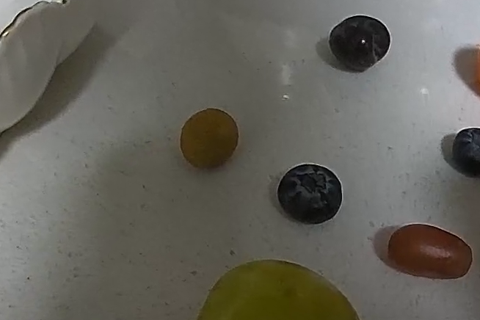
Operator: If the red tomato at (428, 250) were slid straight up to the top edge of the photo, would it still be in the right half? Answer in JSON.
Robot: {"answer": "yes"}
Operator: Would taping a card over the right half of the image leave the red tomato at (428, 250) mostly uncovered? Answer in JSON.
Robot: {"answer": "no"}
